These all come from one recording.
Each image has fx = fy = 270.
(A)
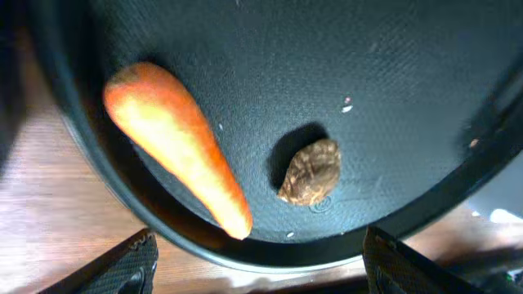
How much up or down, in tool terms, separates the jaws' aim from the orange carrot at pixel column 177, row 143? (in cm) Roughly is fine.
up: 2
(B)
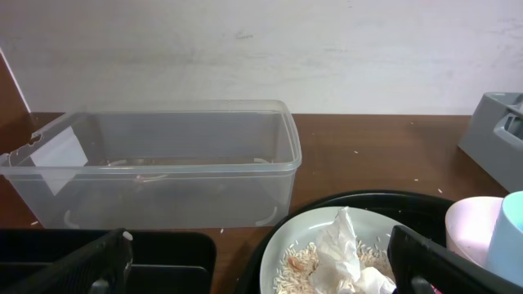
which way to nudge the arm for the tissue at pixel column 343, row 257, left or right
right
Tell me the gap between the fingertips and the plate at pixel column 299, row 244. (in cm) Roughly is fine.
21
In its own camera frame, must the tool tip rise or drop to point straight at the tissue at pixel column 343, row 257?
down
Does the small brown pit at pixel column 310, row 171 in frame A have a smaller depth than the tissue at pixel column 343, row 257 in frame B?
yep
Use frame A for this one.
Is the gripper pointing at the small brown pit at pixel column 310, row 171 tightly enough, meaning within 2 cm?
nope
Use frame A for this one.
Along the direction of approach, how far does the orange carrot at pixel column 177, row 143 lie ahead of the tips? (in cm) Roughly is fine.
4
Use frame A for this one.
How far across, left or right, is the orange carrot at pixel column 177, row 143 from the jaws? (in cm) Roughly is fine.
left: 4
